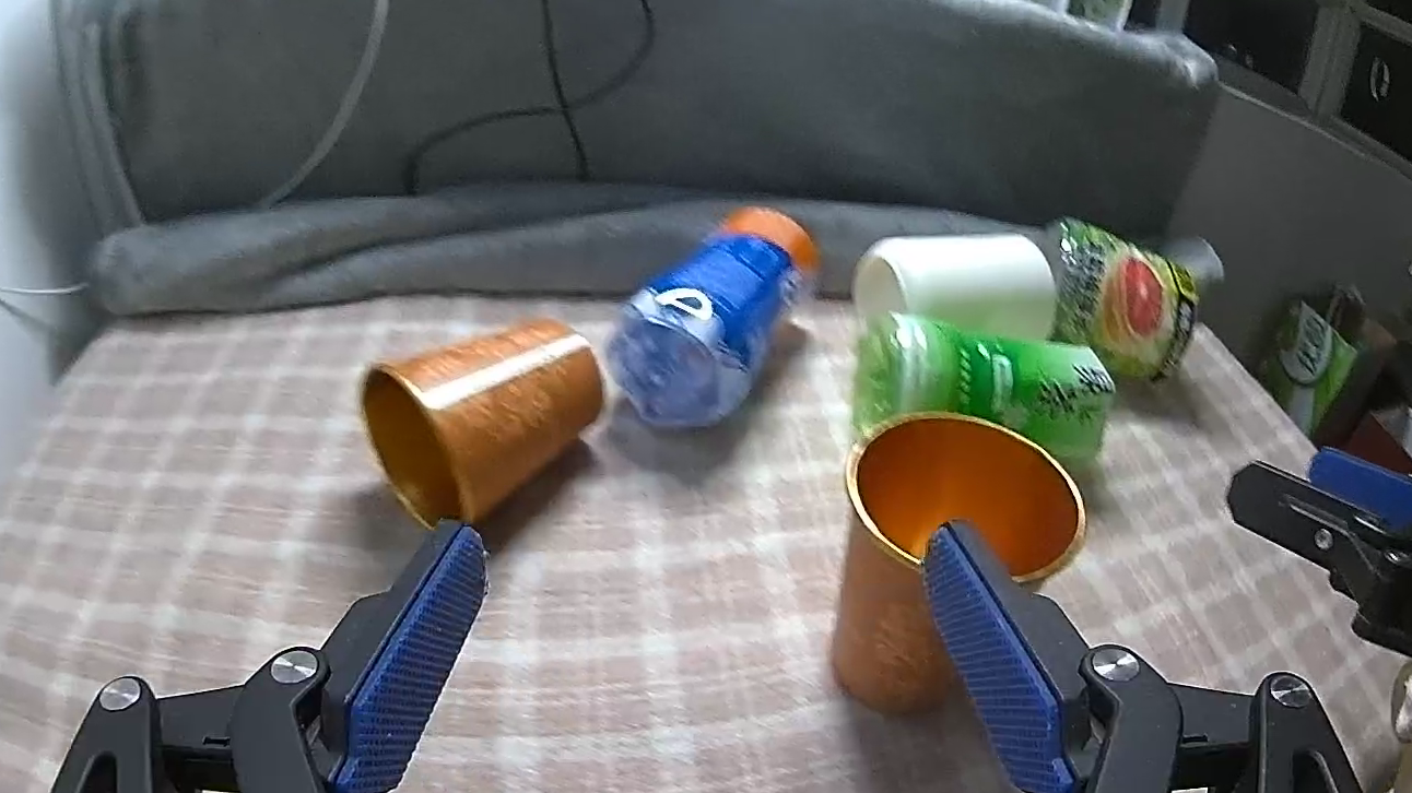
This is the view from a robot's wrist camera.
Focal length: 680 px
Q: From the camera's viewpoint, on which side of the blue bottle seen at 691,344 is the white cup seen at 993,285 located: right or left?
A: right
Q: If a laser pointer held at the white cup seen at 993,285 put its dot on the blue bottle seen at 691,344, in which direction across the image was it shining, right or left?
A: left
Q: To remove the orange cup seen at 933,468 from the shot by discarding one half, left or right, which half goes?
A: right
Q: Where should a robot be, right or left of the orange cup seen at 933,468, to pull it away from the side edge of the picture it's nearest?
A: left
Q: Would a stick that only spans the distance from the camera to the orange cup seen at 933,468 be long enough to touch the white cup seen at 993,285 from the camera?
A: no
